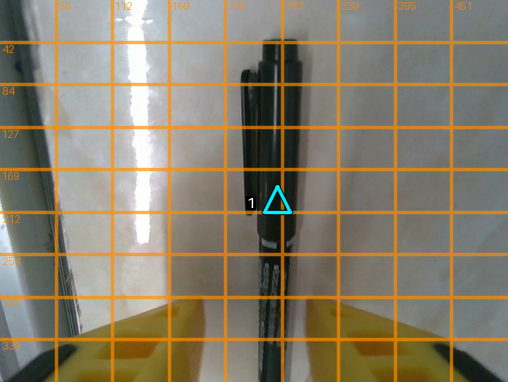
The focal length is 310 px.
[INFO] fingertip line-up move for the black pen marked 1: right: 0.5 centimeters and up: 3.8 centimeters
